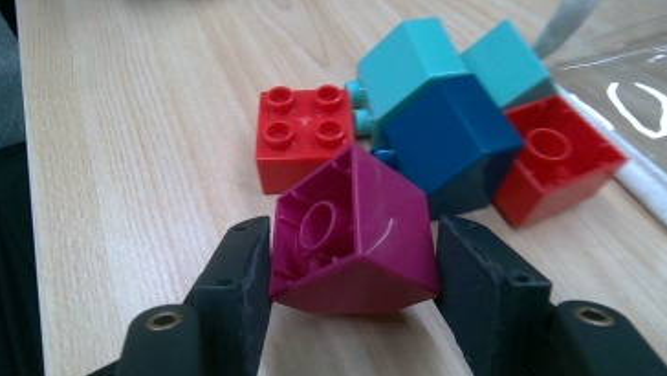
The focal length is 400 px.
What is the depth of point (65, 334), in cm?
11.4
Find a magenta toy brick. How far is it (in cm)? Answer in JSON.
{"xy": [323, 281], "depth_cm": 8.0}
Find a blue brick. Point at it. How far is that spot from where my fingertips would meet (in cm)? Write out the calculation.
Where the fingertips would meet: pixel (353, 241), depth ≈ 11.2 cm
Blue brick: pixel (453, 140), depth ≈ 11.5 cm
Forward = object depth − fingertip depth = 11.5 − 11.2 = 0.3 cm
Right of the fingertips ≈ 2.9 cm
Down from the fingertips ≈ -2.9 cm
Total distance = √(forward² + right² + down²) = √(0.3² + 2.9² + (-2.9)²) = 4.1 cm
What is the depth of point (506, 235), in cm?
12.9
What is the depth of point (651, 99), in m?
0.16
